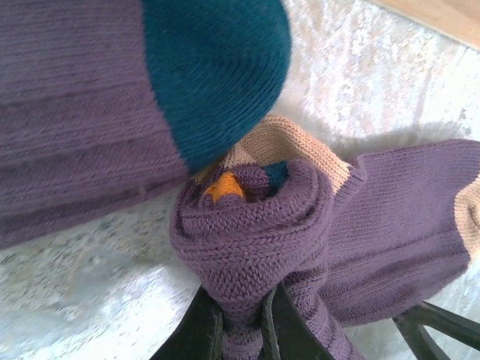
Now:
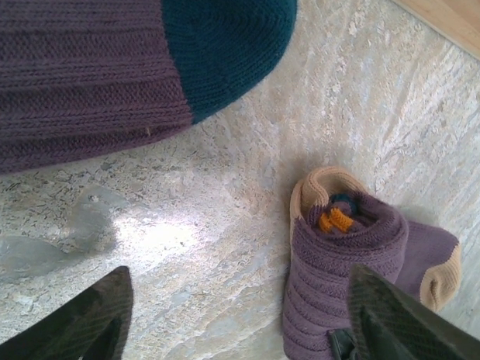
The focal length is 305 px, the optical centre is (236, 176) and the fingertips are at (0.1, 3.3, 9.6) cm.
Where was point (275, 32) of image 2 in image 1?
[269, 71]
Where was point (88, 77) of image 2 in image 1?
[71, 143]
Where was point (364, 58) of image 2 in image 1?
[372, 76]
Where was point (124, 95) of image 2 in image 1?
[112, 156]
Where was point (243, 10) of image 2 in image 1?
[232, 51]
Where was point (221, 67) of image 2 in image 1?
[214, 113]
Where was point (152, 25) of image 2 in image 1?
[136, 79]
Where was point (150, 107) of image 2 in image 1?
[140, 165]
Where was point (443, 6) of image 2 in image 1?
[455, 12]
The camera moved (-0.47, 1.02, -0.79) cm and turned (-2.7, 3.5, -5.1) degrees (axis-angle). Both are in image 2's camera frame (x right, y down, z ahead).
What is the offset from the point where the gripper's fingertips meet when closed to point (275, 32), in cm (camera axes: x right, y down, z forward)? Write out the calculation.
Same point in image 1: (269, 71)
Lens distortion: small
Without the rotation = (269, 71) rotated by (2.7, -3.5, 5.1) degrees = (261, 58)
Disparity in y = 58 - 32 = 26 px
Pixels from centre = 58 - 176 = -118 px
Depth = (focal length * move down - pixels from centre * move ahead) / disparity = (305 * 1.02 - (-118) * (-0.79)) / 26 = (311.1 - 93.22) / 26 = 217.88 / 26 = 8.4 cm
Right of the camera = (x - centre x) * depth / focal length = (275 - 236) * 8.4 / 305 = 1.1 cm
Down from the camera = (y - centre y) * depth / focal length = (32 - 176) * 8.4 / 305 = -4.0 cm
Offset = (right, down, depth) - fingertips = (1.1, -4.0, 8.4) - (0.1, 3.3, 9.6) = (1.0, -7.3, -1.2) cm
If I closed now, would that point be between the fingertips? no
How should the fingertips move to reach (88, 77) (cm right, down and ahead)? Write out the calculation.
Same point in image 1: (71, 143)
Lens distortion: small
Without the rotation = (71, 143) rotated by (2.7, -3.5, 5.1) degrees = (49, 111)
Disparity in x = 49 - 88 = -39 px
Pixels from centre = 49 - 236 = -187 px
Depth = (focal length * move right - pixels from centre * move ahead) / disparity = (305 * (-0.47) - (-187) * (-0.79)) / (-39) = (-143.35 - 147.73) / (-39) = -291.08 / (-39) = 7.5 cm
Right of the camera = (x - centre x) * depth / focal length = (88 - 236) * 7.5 / 305 = -3.6 cm
Down from the camera = (y - centre y) * depth / focal length = (77 - 176) * 7.5 / 305 = -2.4 cm
Offset = (right, down, depth) - fingertips = (-3.6, -2.4, 7.5) - (0.1, 3.3, 9.6) = (-3.7, -5.7, -2.1) cm
If I closed now, would that point be between the fingertips? no
